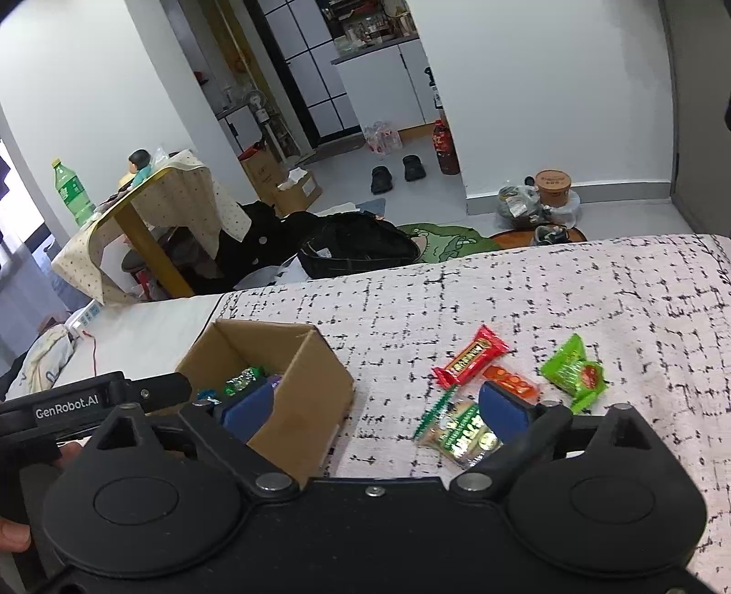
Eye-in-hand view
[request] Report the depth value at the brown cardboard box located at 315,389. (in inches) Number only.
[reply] 10.9
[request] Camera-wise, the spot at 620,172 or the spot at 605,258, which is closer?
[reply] spot at 605,258
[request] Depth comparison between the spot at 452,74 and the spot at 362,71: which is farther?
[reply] spot at 362,71
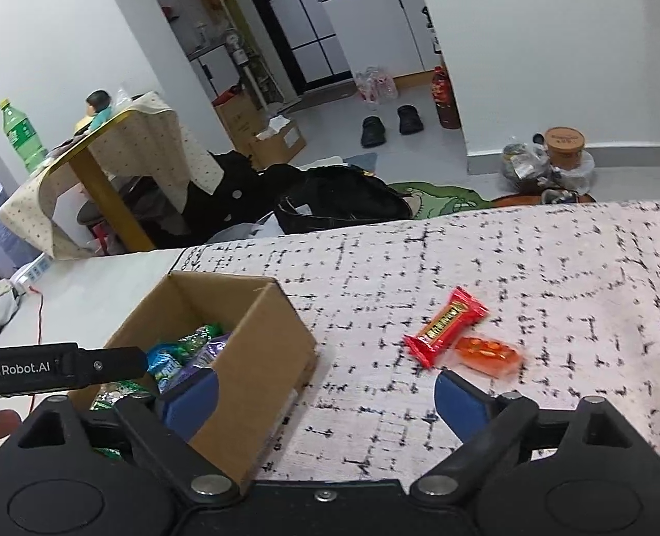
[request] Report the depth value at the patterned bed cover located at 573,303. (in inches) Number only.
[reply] 10.7
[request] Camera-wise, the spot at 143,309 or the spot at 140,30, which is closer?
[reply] spot at 143,309
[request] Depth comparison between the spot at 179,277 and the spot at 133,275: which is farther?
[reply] spot at 133,275
